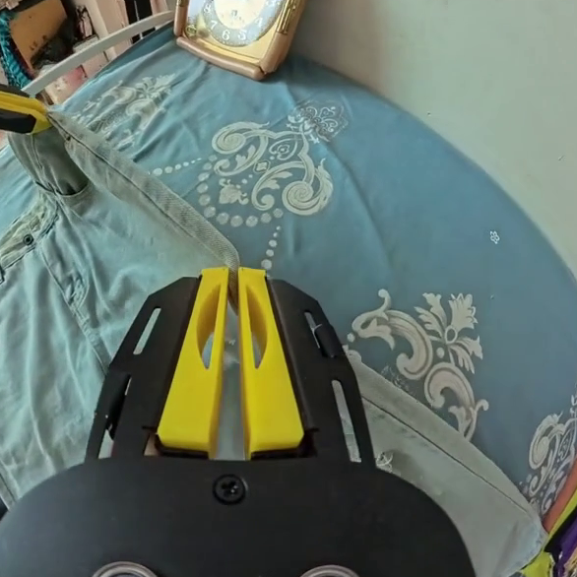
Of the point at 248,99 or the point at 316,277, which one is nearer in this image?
the point at 316,277

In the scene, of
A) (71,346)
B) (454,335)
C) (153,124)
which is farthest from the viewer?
(153,124)

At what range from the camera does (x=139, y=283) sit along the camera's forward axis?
0.336 metres

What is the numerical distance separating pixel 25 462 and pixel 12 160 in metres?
0.666

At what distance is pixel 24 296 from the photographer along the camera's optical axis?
0.298 m

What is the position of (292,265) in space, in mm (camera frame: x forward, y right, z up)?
(382, 6, 32)

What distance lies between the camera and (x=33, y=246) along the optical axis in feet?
1.071

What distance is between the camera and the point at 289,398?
0.071 m

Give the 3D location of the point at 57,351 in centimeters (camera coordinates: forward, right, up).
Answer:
(28.7, -31.4, -9.3)

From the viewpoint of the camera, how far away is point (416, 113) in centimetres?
50.8

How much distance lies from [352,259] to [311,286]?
74 mm

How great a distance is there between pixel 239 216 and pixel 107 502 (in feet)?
1.297

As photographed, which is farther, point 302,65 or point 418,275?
point 302,65

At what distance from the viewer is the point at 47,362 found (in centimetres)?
27.9

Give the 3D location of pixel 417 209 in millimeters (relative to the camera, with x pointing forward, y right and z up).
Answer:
(428, 219, 126)

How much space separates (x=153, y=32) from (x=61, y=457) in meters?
1.031

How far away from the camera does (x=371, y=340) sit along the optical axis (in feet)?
1.178

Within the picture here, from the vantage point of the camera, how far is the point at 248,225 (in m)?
0.396

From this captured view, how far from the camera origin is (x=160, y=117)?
458 mm

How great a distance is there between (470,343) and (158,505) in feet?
1.462

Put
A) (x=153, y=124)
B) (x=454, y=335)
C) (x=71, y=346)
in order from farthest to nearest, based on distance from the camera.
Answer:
(x=153, y=124), (x=454, y=335), (x=71, y=346)

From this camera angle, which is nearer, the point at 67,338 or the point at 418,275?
the point at 67,338

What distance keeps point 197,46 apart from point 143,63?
0.158 meters
